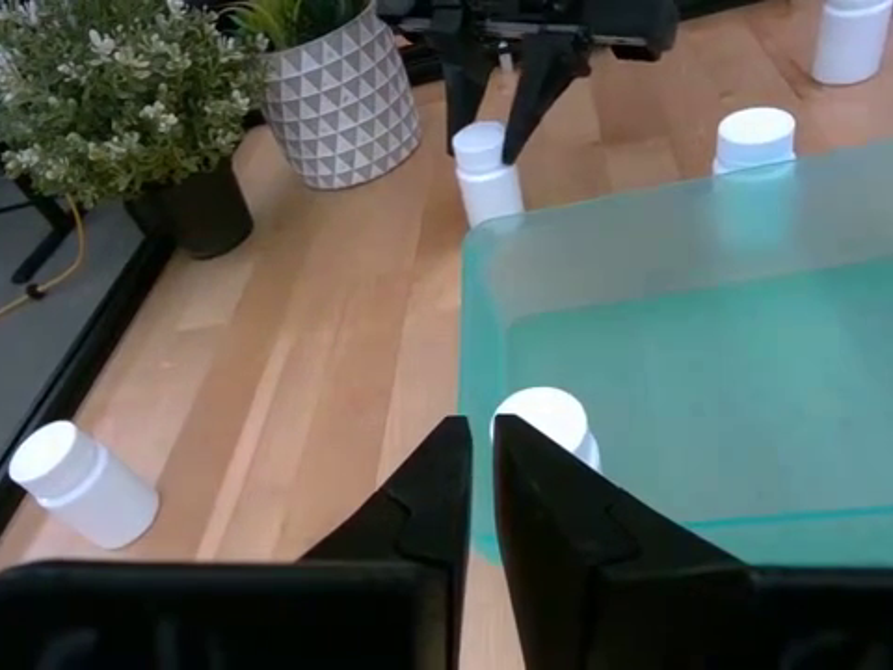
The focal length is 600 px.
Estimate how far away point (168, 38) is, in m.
0.394
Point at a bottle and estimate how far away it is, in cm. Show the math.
Position in the image: (488, 179)
Edges: (457, 178), (510, 165)
Size in the image = √((510 − 457)² + (178 − 165)²) = 55 px
Physical size ≈ 3.5 cm
Depth = focal length × physical size / size in the image = 600 × 3.5 / 55 = 38.2 cm
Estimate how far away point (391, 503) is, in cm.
7.2
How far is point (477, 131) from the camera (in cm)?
39.9
